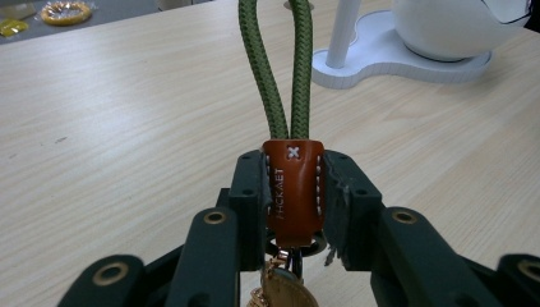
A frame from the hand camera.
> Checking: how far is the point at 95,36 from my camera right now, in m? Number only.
0.343
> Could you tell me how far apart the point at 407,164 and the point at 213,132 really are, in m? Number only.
0.168
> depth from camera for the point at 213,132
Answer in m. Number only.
0.243
